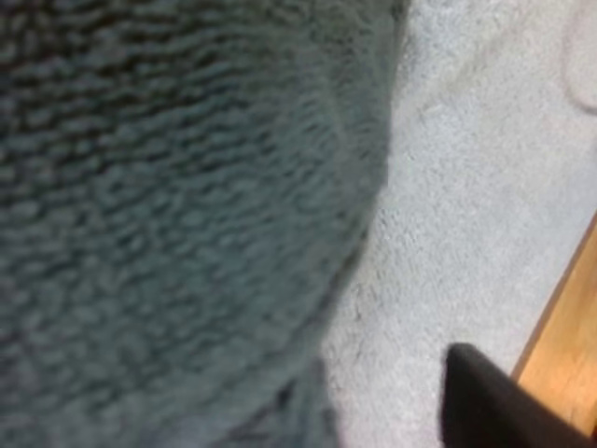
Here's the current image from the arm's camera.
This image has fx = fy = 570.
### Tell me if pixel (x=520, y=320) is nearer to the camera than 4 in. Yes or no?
no

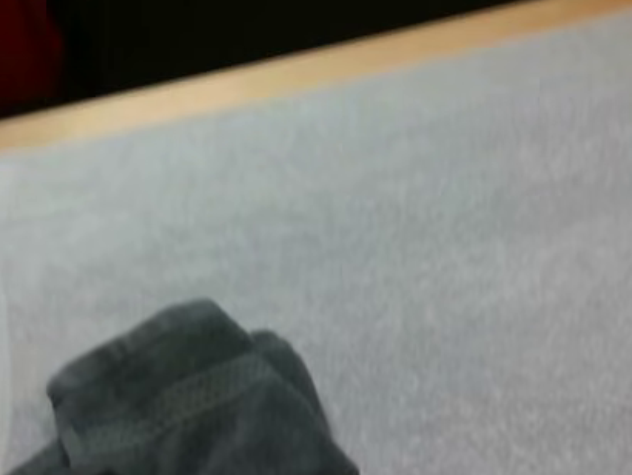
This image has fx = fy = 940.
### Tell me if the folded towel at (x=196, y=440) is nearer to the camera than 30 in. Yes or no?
yes

